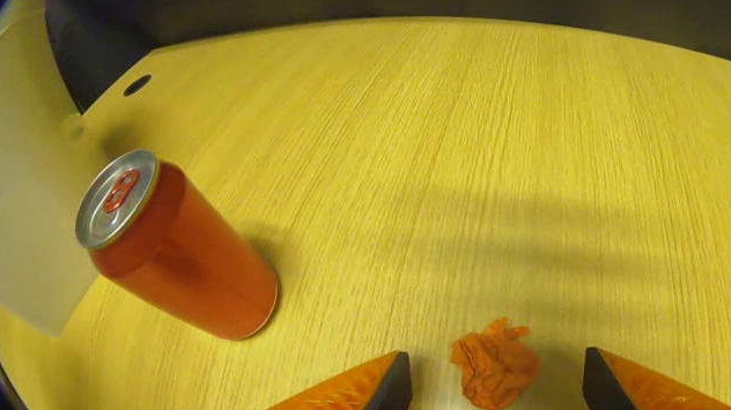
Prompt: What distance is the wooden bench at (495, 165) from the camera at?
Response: 23.0 centimetres.

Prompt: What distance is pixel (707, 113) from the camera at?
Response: 21.4 centimetres.

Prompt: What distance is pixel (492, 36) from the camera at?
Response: 34.4 centimetres.

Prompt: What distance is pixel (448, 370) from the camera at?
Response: 16.0 centimetres.

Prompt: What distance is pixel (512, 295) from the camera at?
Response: 17.4 centimetres.

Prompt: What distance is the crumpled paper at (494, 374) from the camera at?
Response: 14.7 centimetres.

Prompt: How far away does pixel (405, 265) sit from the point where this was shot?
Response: 20.2 centimetres.

